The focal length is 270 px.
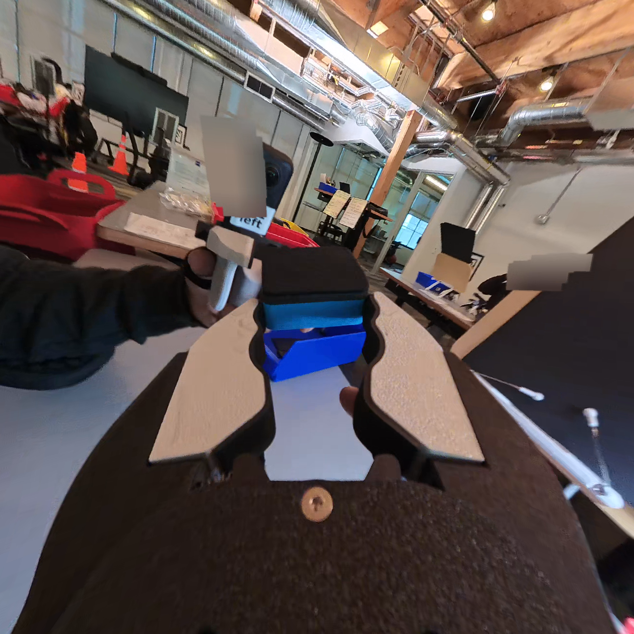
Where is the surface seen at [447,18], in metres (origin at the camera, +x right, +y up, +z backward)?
(1.226, 2.796, -2.490)

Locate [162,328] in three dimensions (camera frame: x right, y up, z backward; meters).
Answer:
(-0.185, -0.014, -0.319)

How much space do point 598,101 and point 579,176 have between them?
6.058ft

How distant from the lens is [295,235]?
120.0cm

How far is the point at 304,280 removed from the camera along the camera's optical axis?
12.5cm

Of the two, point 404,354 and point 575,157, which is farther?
point 575,157

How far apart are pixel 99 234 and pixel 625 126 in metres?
4.03

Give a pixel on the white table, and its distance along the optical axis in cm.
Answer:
(86, 429), 29.4 cm

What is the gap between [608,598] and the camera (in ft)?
3.75

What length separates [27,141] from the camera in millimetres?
2901

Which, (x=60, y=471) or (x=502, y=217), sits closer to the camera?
(x=60, y=471)

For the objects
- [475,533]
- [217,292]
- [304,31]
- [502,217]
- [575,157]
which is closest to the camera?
[475,533]

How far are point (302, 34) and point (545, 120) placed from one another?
2.85 meters

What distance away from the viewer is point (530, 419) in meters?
0.37

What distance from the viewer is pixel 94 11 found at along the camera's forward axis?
4.25m

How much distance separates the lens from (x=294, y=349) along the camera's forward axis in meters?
0.45

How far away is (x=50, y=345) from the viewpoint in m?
0.29

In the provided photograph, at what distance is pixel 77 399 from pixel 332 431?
345 millimetres
